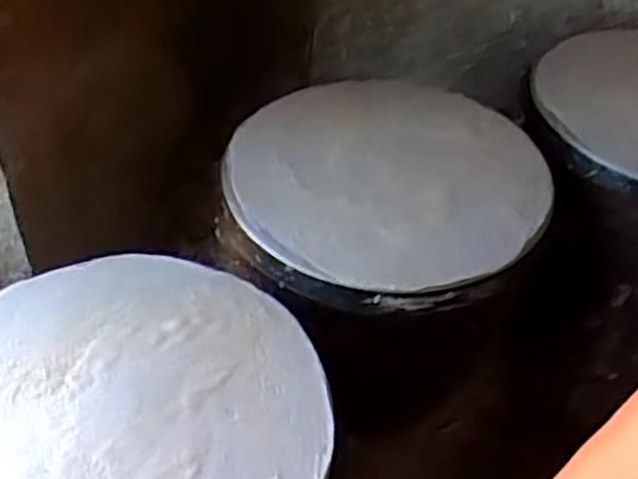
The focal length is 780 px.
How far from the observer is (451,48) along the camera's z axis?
1466 millimetres

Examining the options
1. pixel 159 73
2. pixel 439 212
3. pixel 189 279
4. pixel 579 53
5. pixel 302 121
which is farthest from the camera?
pixel 159 73

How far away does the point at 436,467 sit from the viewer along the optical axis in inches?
46.49

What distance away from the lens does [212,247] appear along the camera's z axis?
145.3cm

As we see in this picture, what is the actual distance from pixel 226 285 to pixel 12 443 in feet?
0.80

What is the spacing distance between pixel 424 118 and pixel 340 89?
13.3 cm

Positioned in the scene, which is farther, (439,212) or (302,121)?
(302,121)

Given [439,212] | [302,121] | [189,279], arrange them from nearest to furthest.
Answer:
[189,279] < [439,212] < [302,121]

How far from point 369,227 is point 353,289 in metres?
0.08

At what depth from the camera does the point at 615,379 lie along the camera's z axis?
117.0 centimetres

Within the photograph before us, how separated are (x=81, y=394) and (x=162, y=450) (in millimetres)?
94

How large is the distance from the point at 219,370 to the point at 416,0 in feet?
3.10

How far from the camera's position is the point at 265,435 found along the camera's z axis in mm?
661

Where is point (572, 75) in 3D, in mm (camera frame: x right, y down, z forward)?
(357, -231, 1099)

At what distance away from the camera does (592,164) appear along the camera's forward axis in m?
0.98

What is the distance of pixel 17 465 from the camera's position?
62.8 centimetres

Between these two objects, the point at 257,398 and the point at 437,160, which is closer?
the point at 257,398

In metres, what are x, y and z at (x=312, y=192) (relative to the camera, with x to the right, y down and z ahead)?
(-0.008, -0.053, 0.877)

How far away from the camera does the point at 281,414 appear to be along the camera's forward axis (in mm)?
677

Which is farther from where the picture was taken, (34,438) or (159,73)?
(159,73)

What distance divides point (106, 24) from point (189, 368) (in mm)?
744

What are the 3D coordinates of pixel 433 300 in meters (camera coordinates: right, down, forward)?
(0.116, 0.061, 0.795)

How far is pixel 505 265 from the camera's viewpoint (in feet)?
2.69
